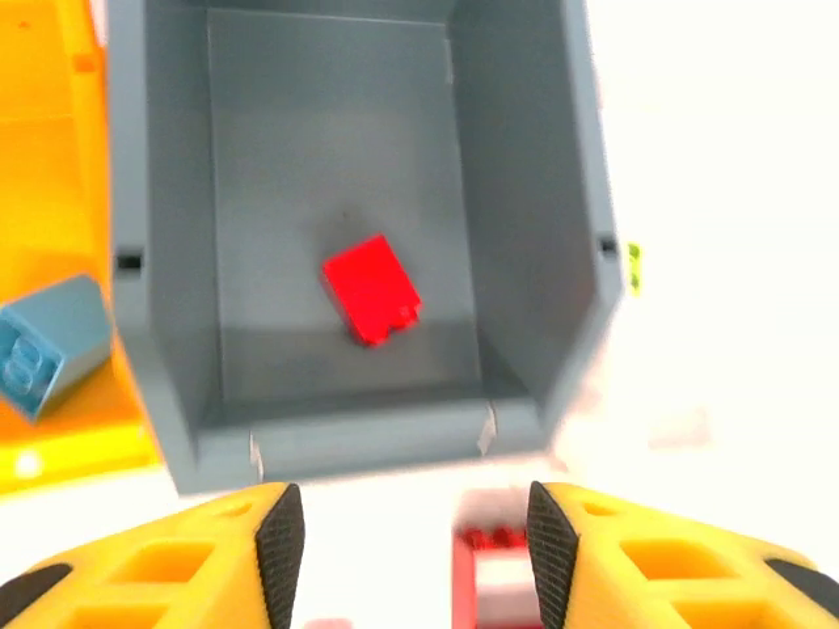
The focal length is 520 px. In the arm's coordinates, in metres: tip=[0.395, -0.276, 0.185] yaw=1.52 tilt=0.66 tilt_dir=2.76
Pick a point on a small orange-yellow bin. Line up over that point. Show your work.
Small orange-yellow bin: at (47, 197)
Where the gripper would land: (344, 453)
Error right in the picture: about -0.133 m
Error up in the picture: about 0.112 m
Picture right, in the arm's axes = (cos(yaw), sin(yaw)) = (cos(1.52), sin(1.52)) = (0.051, 0.999)
Picture up, in the arm's axes = (-sin(yaw), cos(yaw)) = (-0.999, 0.051)
Move = error right * picture right + error up * picture up = -0.133 * (0.051, 0.999) + 0.112 * (-0.999, 0.051) = (-0.119, -0.127) m
Goal = tip + move = (0.395, -0.276) + (-0.119, -0.127) = (0.276, -0.403) m
Distance to move = sqrt((-0.119)^2 + (-0.127)^2) = 0.174 m
Already lined up (within 0.02 m)? 0.174 >= 0.02, so no
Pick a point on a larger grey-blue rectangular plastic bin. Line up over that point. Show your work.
Larger grey-blue rectangular plastic bin: at (164, 236)
Where the gripper would land: (344, 453)
Error right in the picture: about -0.061 m
Error up in the picture: about 0.068 m
Picture right, in the arm's axes = (cos(yaw), sin(yaw)) = (cos(1.52), sin(1.52)) = (0.051, 0.999)
Picture up, in the arm's axes = (-sin(yaw), cos(yaw)) = (-0.999, 0.051)
Move = error right * picture right + error up * picture up = -0.061 * (0.051, 0.999) + 0.068 * (-0.999, 0.051) = (-0.071, -0.057) m
Goal = tip + move = (0.395, -0.276) + (-0.071, -0.057) = (0.324, -0.333) m
Distance to move = sqrt((-0.071)^2 + (-0.057)^2) = 0.091 m
Already lined up (within 0.02 m)? 0.091 >= 0.02, so no
